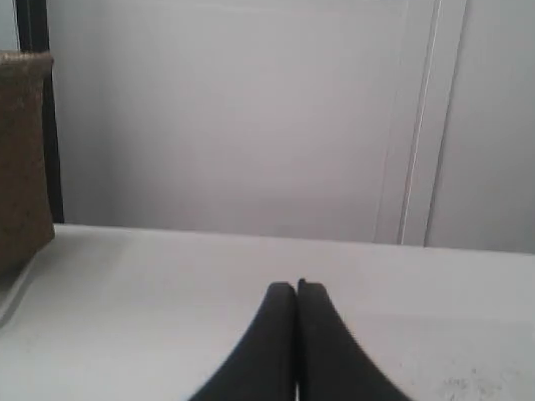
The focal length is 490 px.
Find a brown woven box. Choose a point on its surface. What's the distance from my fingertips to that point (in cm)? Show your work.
Where the fingertips would meet: at (296, 318), depth ~ 12.0 cm
Brown woven box: at (6, 159), depth ~ 53.6 cm
Forward = object depth - fingertip depth = 53.6 - 12.0 = 41.6 cm
Right of the fingertips ~ -30.6 cm
Down from the fingertips ~ -6.1 cm
Distance = sqrt(forward**2 + right**2 + down**2) = sqrt(41.6**2 + (-30.6)**2 + (-6.1)**2) = 52.0 cm
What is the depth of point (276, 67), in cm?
97.9
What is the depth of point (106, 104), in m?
1.021
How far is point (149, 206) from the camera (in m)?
1.097
